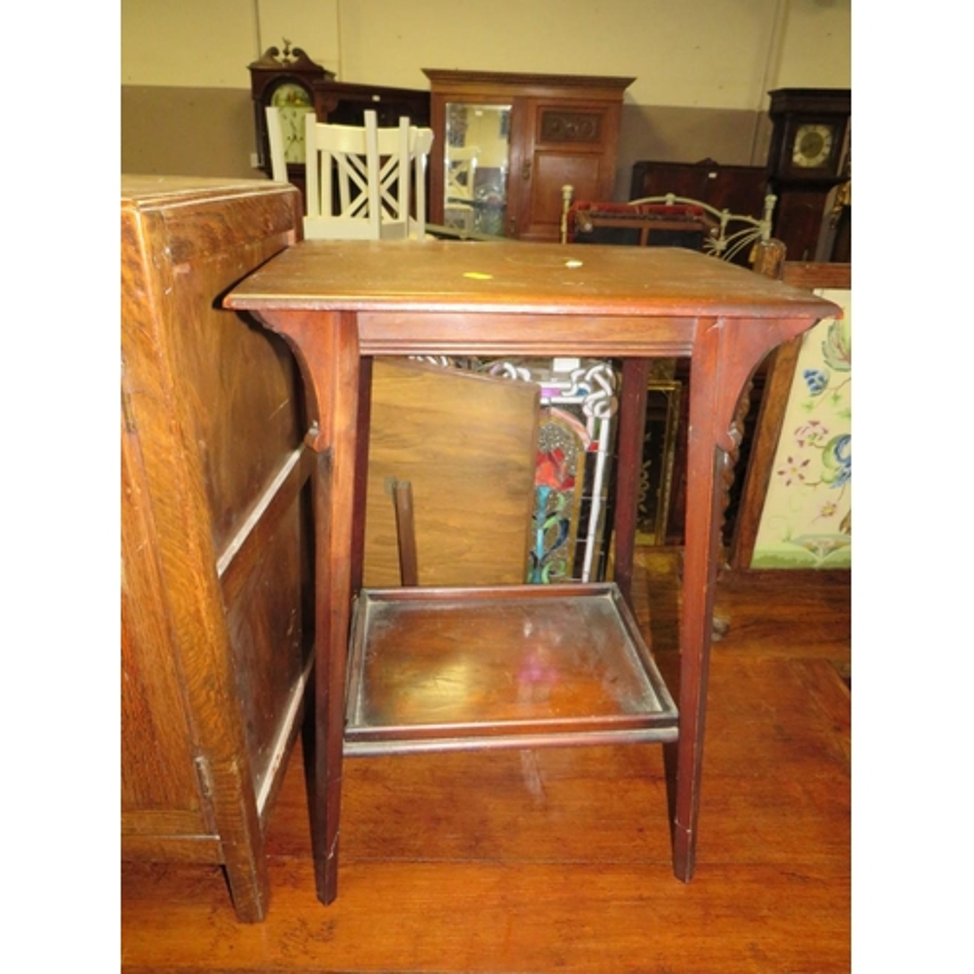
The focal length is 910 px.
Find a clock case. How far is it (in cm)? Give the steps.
Position in the image: (271, 82)
Endpoints: (263, 172), (289, 45)
Span in the image = √((289 - 263)² + (172 - 45)²) = 130 px
True span ≈ 53.5 cm
Depth = focal length × true span / span in the image = 910 × 53.5 / 130 = 374.5 cm
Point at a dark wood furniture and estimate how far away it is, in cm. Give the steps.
Position in the image: (209, 532)
Endpoints: (203, 182), (244, 918)
Span in the image = √((244 - 203)² + (918 - 182)²) = 737 px
True span ≈ 74.9 cm
Depth = focal length × true span / span in the image = 910 × 74.9 / 737 = 92.5 cm
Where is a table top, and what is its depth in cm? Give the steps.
Position in the image: (517, 281)
Endpoints: (242, 281), (838, 310)
Span in the image = √((838 - 242)² + (310 - 281)²) = 597 px
True span ≈ 59.7 cm
Depth = focal length × true span / span in the image = 910 × 59.7 / 597 = 91.0 cm
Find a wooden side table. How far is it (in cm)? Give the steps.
Position in the image: (528, 324)
Endpoints: (330, 897), (528, 248)
Span in the image = √((528 - 330)² + (897 - 248)²) = 679 px
True span ≈ 68.1 cm
Depth = focal length × true span / span in the image = 910 × 68.1 / 679 = 91.3 cm
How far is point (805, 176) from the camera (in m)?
3.975
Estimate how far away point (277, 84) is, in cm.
381.6
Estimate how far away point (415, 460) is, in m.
1.548
